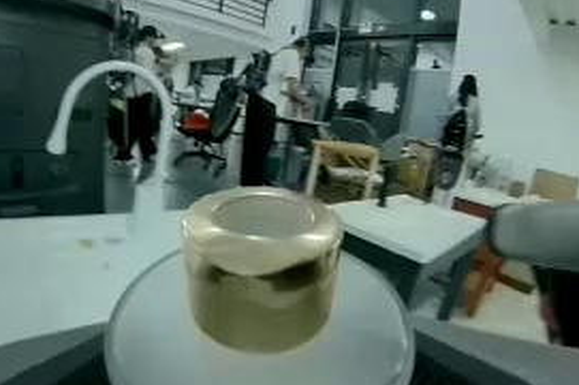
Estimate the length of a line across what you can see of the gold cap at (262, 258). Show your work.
True size: about 4.1 cm
Endpoints: (262, 189), (262, 351)
Apparent size = 351 - 189 = 162 px
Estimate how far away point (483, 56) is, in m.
4.001
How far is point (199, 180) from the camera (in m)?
3.384
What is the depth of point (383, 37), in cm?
560.5
